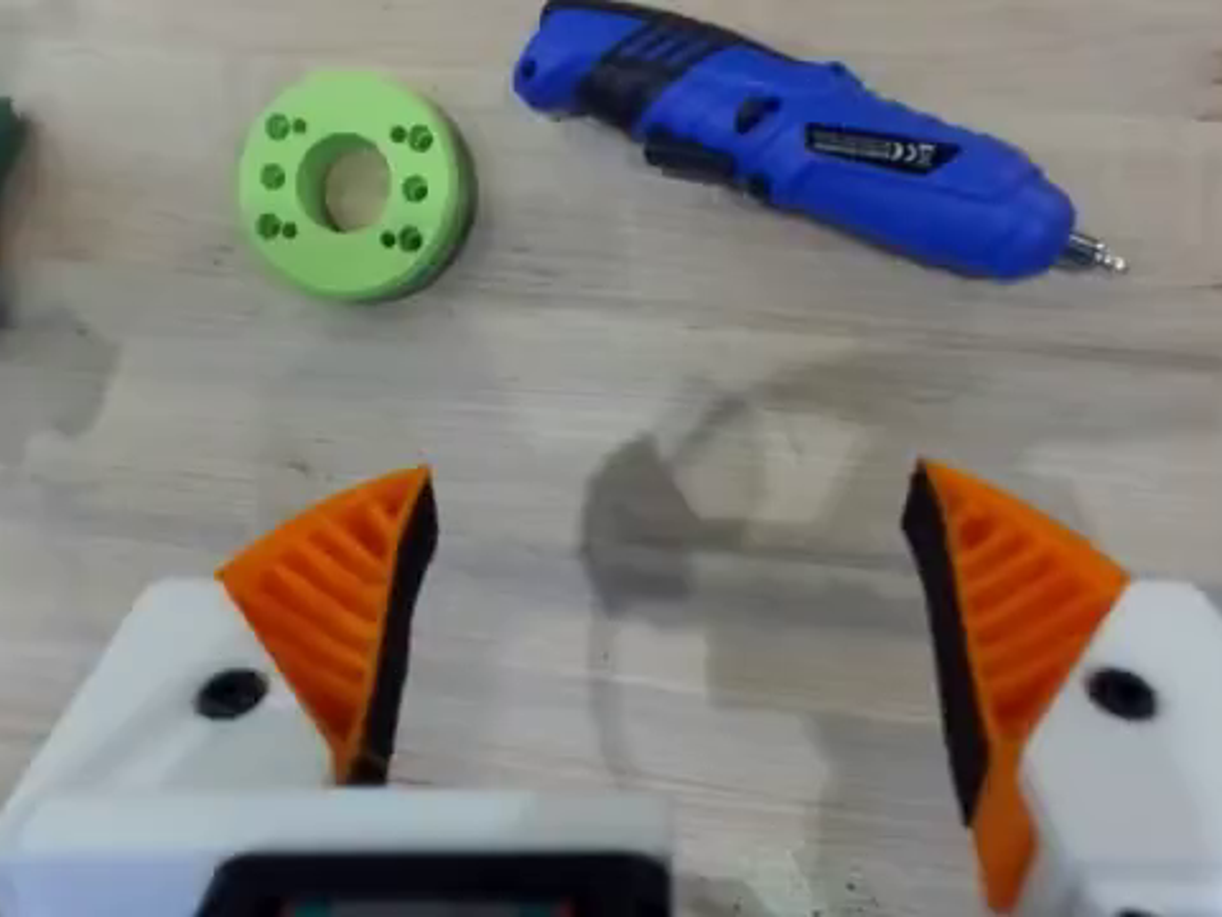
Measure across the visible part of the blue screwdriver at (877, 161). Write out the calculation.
Actual size ≈ 21.9 cm
Endpoints: (531, 40), (1094, 237)
Size in pixels = sqrt((1094 - 531)^2 + (237 - 40)^2) = 596 px
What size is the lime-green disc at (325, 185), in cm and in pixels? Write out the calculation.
Actual size ≈ 9.1 cm
Endpoints: (238, 185), (472, 185)
Size in pixels = 472 - 238 = 234 px
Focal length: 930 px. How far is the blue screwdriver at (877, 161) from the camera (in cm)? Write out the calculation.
Distance = focal length * actual size / size in pixels = 930 * 21.9 / 596 = 34.2 cm
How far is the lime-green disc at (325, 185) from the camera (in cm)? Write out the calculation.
Distance = focal length * actual size / size in pixels = 930 * 9.1 / 234 = 36.2 cm
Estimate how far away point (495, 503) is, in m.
0.375
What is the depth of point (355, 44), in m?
0.377
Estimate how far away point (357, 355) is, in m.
0.380
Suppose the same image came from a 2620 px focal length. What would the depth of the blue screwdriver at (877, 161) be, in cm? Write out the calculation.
Distance = focal length * actual size / size in pixels = 2620 * 21.9 / 596 = 96.3 cm
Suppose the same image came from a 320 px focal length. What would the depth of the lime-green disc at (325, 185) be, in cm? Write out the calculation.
Distance = focal length * actual size / size in pixels = 320 * 9.1 / 234 = 12.4 cm
